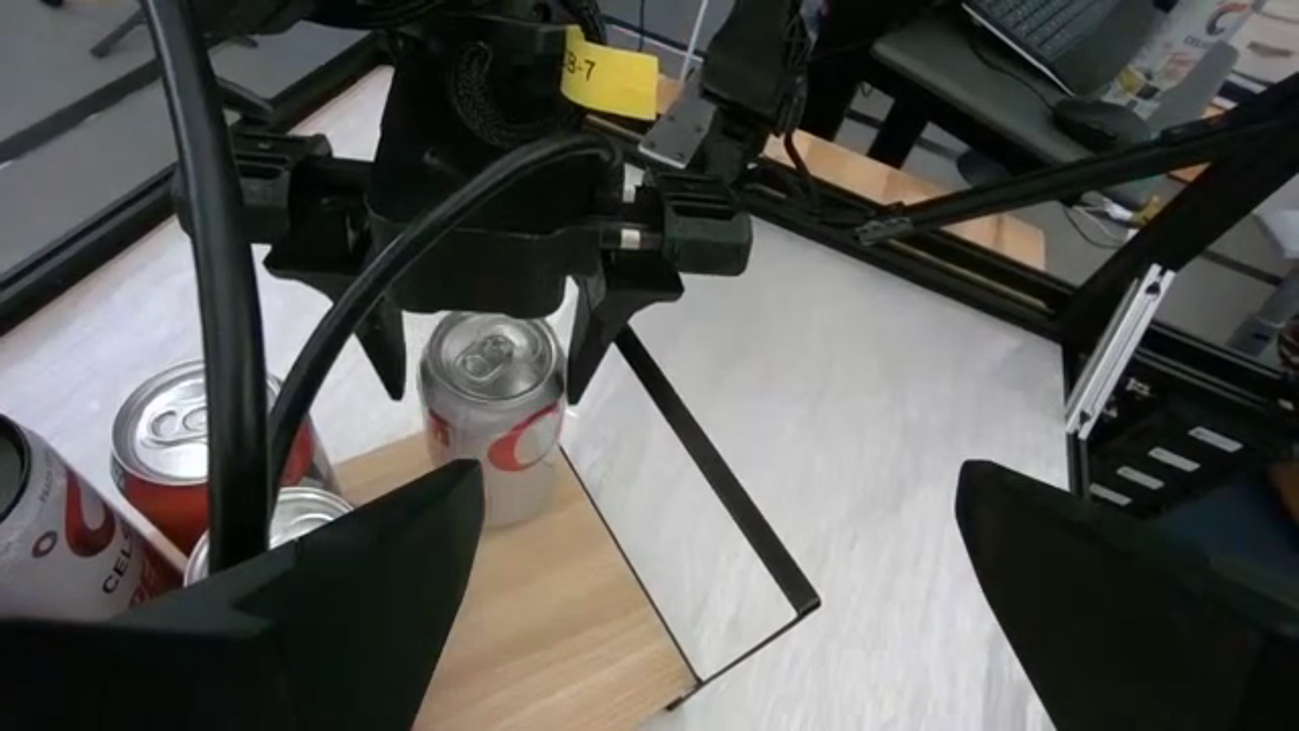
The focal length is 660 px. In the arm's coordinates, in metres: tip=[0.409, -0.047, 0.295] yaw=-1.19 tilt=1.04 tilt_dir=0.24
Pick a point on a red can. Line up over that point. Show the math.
Red can: pixel (84, 569)
Spot straight below the gripper: below the image
Offset right in the image ≈ -0.161 m
Offset up in the image ≈ 0.026 m
Image right, in the arm's axes = (cos(yaw), sin(yaw)) = (cos(-1.19), sin(-1.19)) = (0.372, -0.928)
Image up, in the arm's axes = (-sin(yaw), cos(yaw)) = (0.928, 0.372)
Move = offset right × image right + offset up × image up = -0.161 × (0.372, -0.928) + 0.026 × (0.928, 0.372) = (-0.036, 0.159) m
Target = tip + move = (0.409, -0.047) + (-0.036, 0.159) = (0.373, 0.112) m
Length of the move = √((-0.036)² + 0.159²) = 0.163 m
Lined up before moving (within 0.02 m)? 0.163 ≥ 0.02, so no
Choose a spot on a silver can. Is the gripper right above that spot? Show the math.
Silver can: pixel (494, 354)
Spot straight below the gripper: below the image
Offset right in the image ≈ -0.050 m
Offset up in the image ≈ 0.126 m
Image right, in the arm's axes = (cos(yaw), sin(yaw)) = (cos(-1.19), sin(-1.19)) = (0.372, -0.928)
Image up, in the arm's axes = (-sin(yaw), cos(yaw)) = (0.928, 0.372)
Move = offset right × image right + offset up × image up = -0.050 × (0.372, -0.928) + 0.126 × (0.928, 0.372) = (0.098, 0.093) m
Target = tip + move = (0.409, -0.047) + (0.098, 0.093) = (0.507, 0.046) m
Length of the move = √(0.098² + 0.093²) = 0.135 m
Lined up (within 0.02 m)? 0.135 ≥ 0.02, so no
